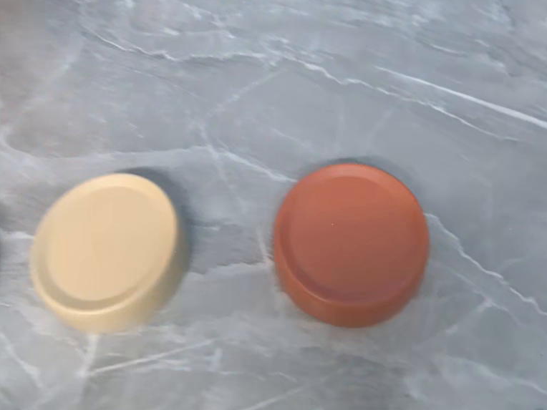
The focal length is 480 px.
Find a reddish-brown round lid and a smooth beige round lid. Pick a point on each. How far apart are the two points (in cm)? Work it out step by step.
Reddish-brown round lid: at (351, 239), depth ≈ 25.6 cm
Smooth beige round lid: at (108, 251), depth ≈ 25.9 cm
Gap across the image ≈ 13.1 cm
Depth gap = 25.9 - 25.6 = 0.3 cm
Straight-line distance = √(gap across the image² + depth gap²) = √(13.1² + 0.3²) = 13.1 cm
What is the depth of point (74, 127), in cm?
33.0
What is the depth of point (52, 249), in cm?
26.3
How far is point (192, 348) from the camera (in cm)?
24.9
